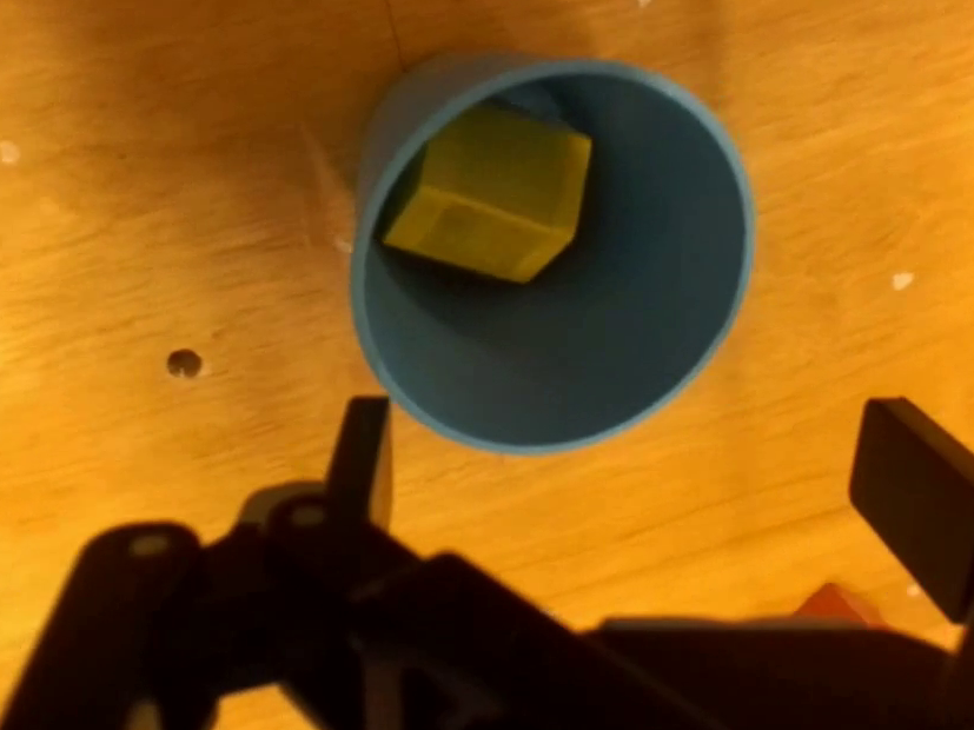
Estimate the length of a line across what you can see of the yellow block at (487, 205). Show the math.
True size ≈ 3.8 cm
Edge pixels: (468, 270), (515, 111)
Size in pixels = √((515 - 468)² + (270 - 111)²) = 166 px
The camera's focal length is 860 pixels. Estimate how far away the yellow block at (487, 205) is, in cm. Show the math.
Distance from the camera = focal length × true size / size in pixels = 860 × 3.8 / 166 = 19.7 cm
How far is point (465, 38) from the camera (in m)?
0.221
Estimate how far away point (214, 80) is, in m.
0.212
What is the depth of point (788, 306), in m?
0.278
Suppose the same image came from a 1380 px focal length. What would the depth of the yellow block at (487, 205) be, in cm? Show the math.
Distance from the camera = focal length × true size / size in pixels = 1380 × 3.8 / 166 = 31.6 cm
